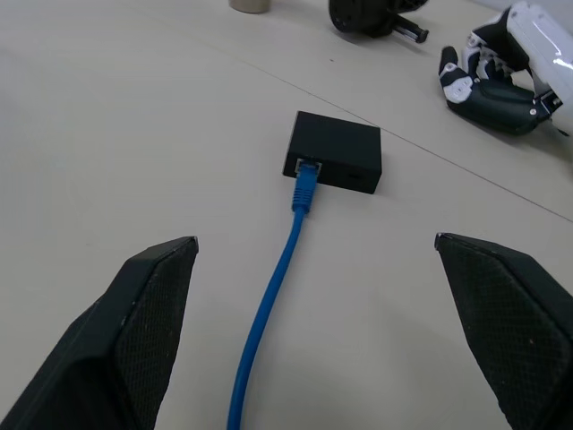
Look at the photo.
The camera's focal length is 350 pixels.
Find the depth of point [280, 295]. About 155 millimeters.
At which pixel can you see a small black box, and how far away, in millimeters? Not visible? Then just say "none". [336, 153], 208 millimeters
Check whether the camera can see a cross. No.
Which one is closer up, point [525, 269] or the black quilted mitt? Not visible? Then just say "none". none
